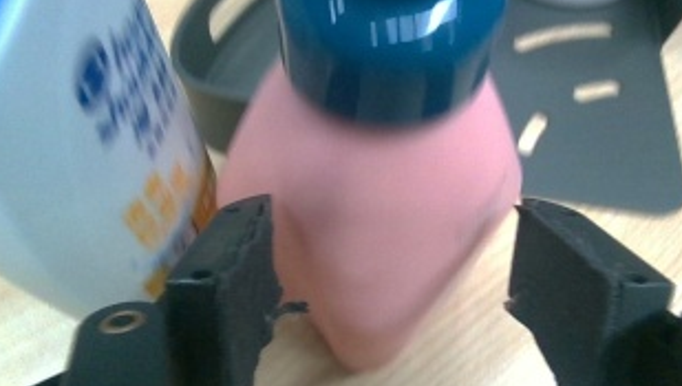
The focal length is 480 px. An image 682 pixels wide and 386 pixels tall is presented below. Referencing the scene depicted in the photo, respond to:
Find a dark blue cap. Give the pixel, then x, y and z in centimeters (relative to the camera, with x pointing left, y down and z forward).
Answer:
[391,31], at (-0.9, -2.8, 8.3)

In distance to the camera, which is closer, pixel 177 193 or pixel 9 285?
pixel 177 193

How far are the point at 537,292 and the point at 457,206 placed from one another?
29mm

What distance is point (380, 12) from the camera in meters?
0.081

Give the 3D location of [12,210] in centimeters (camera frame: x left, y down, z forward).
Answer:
(5.6, 0.3, 8.1)

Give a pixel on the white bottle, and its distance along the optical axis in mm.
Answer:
(27,142), 77 mm

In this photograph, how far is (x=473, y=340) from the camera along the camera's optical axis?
171 mm

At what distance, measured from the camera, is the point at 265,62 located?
0.238 meters

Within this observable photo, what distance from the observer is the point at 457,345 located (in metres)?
0.170

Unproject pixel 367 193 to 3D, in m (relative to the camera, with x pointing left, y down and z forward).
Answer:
(-0.007, 0.000, 0.118)

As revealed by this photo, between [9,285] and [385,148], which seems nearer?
[385,148]

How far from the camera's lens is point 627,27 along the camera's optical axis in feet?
0.831

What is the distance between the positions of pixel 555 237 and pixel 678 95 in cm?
20.1

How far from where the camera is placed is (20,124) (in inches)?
2.93

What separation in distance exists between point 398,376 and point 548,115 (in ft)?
0.457

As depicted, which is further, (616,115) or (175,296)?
(616,115)

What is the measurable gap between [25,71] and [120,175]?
3.0 cm

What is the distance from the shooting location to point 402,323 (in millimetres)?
143

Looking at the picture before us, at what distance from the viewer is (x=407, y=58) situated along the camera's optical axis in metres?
0.090
